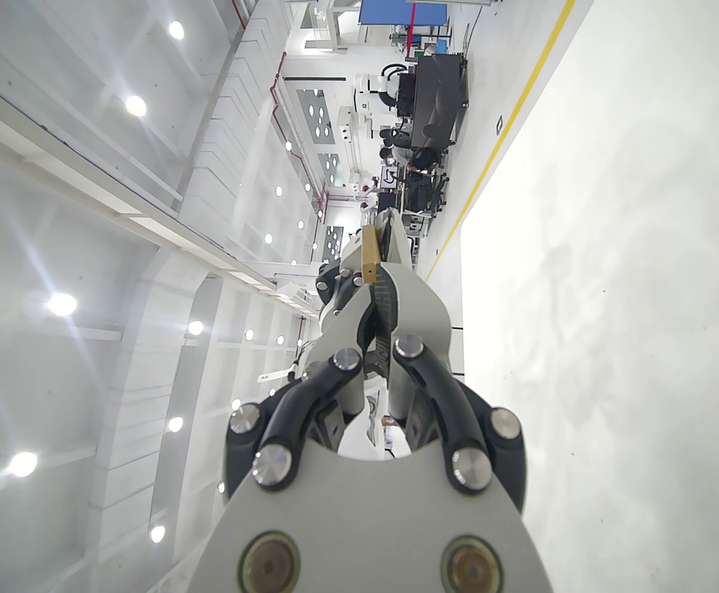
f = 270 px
- Of the point at [542, 128] and the point at [126, 415], which lies nearer to the camera? Tell me briefly.
- Closer: the point at [542, 128]
- the point at [645, 354] vs the point at [432, 186], which is further away
Answer in a sentence.
- That would be the point at [432, 186].
- Is the point at [110, 532] more in the foreground than the point at [185, 393]? Write 1 for yes and 0 for no.
- 1
- Are the camera and the point at [417, 91] less than 8 m apart? Write 1 for yes and 0 for no.
- 1
- How far is the point at [185, 393] to the point at [542, 128]? Tell me briefly.
- Roughly 4.9 m in a straight line.
- The point at [417, 91] is how far from the point at [126, 415]? Tell me briefly.
- ~5.4 m
- How far is it from the point at [110, 532] over to the point at [432, 186]? Tell me briefly.
- Estimated: 6.4 m.
